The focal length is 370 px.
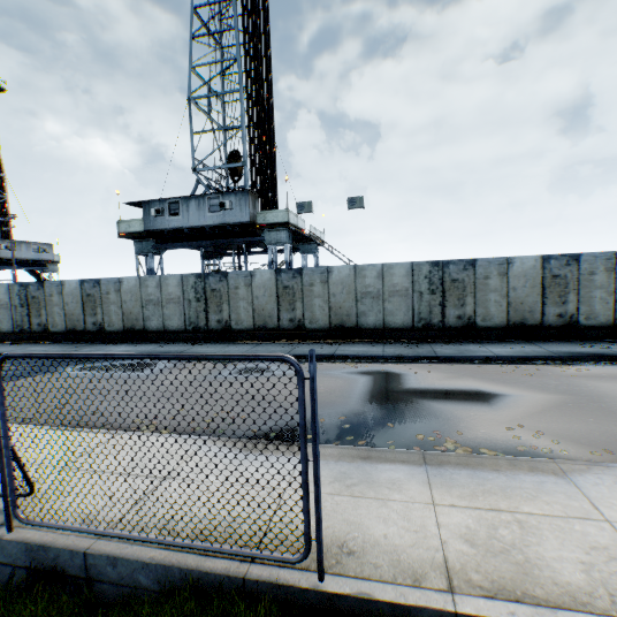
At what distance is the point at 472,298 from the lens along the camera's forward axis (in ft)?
51.2

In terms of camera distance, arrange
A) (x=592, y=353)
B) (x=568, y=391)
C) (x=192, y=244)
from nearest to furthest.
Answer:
1. (x=568, y=391)
2. (x=592, y=353)
3. (x=192, y=244)

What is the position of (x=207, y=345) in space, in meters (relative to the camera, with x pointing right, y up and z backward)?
(-4.71, -1.76, -16.98)

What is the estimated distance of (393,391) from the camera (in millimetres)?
9824

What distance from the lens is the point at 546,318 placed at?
15.1 m

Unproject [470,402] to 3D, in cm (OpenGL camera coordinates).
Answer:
(382, -223, -885)

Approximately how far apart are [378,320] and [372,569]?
13.2 meters

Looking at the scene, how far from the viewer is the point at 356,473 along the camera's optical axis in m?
5.38

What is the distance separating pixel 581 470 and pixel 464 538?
2.56 m

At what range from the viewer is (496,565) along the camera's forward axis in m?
3.62

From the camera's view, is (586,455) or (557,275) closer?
(586,455)

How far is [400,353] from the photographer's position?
537 inches

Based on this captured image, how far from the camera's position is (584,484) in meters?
4.99

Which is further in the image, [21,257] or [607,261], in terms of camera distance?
[21,257]

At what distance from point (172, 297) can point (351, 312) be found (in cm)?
906

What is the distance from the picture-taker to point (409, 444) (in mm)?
6704

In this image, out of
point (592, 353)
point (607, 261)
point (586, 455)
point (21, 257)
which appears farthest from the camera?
point (21, 257)

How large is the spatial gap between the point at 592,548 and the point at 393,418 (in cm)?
429

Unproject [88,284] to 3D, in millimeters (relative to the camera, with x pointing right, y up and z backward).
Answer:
(-11863, 1257, -19375)

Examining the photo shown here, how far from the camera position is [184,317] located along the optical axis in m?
18.4

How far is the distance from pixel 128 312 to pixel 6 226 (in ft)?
110

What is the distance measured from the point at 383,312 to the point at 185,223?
13014mm

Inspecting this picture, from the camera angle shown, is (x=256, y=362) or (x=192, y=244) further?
(x=192, y=244)
